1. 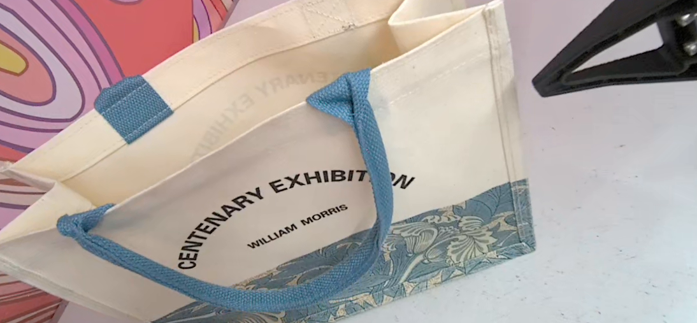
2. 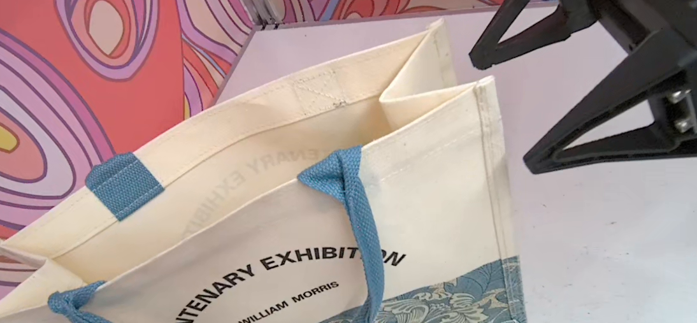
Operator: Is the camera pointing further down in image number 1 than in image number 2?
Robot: yes
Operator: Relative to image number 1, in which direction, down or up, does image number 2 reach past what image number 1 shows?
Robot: up
